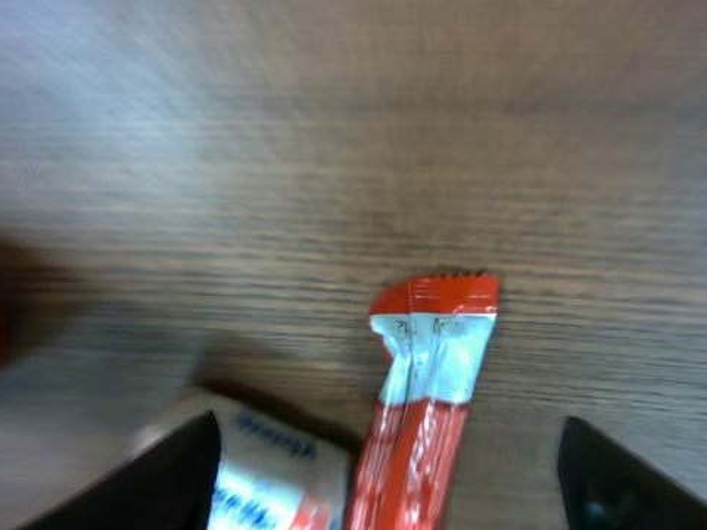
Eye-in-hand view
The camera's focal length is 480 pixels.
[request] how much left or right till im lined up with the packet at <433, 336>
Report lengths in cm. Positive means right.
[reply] 1.1
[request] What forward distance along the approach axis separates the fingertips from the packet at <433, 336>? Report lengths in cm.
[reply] 2.7
